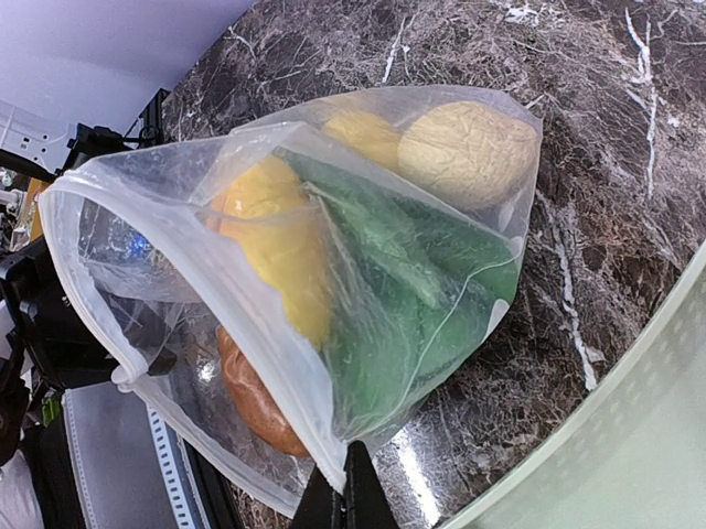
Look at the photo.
The spot at pixel [263, 509] lies at roughly 11.5 inches from the camera.
A string stretched from the spot at pixel [263, 509] to the spot at pixel [482, 250] would measure 11.5 inches.
Comparing the spot at pixel [412, 69] and the spot at pixel [482, 250], the smaller distance from the camera belongs to the spot at pixel [482, 250].
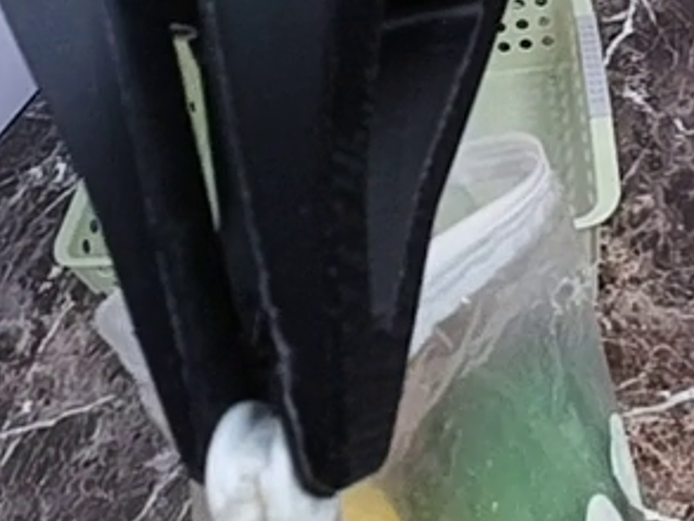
The spot at pixel [683, 62] lies at roughly 19.3 inches from the camera.
A string stretched from the spot at pixel [81, 356] to the spot at pixel [43, 91] would measure 17.2 inches.
Comparing the spot at pixel [81, 356] and the spot at pixel [223, 238], the smaller distance from the camera belongs to the spot at pixel [223, 238].
